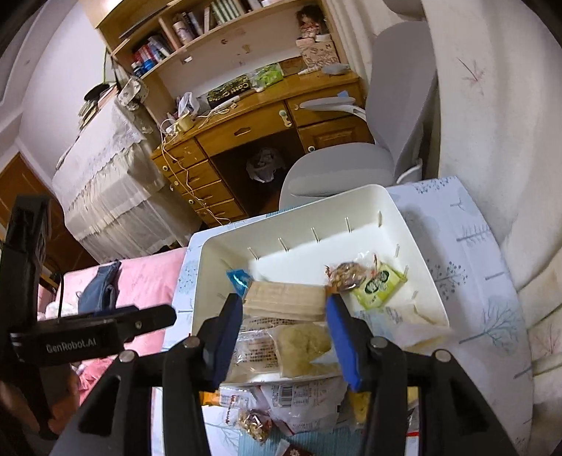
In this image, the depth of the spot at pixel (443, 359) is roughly 5.6 cm.
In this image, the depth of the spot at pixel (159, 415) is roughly 27.5 cm.
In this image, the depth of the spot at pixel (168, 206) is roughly 135.9 cm.
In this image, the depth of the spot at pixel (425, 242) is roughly 32.5 cm.
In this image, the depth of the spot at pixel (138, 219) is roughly 138.3 cm.
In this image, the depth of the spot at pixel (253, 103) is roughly 96.0 cm.
